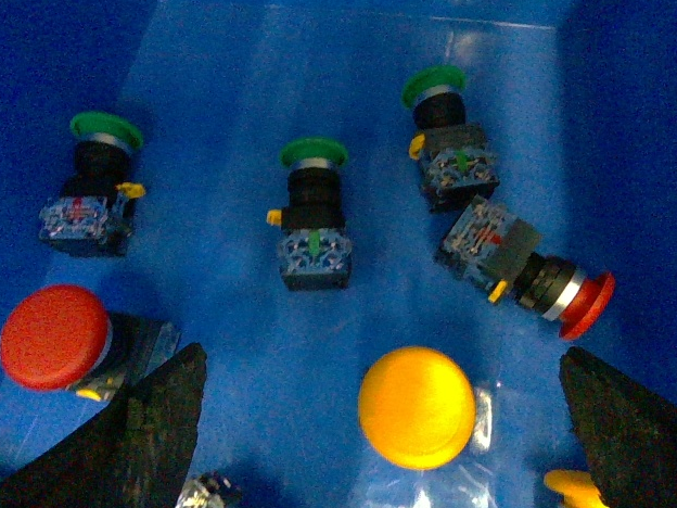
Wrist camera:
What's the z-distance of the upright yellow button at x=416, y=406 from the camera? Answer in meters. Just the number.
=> 0.142
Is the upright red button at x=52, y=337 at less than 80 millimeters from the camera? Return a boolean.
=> False
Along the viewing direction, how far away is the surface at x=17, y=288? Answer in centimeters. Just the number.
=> 21.5
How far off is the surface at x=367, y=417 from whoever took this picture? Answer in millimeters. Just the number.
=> 145
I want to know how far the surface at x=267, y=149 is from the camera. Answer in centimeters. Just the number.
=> 26.8
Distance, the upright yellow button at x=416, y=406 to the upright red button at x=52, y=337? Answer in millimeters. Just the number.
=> 133
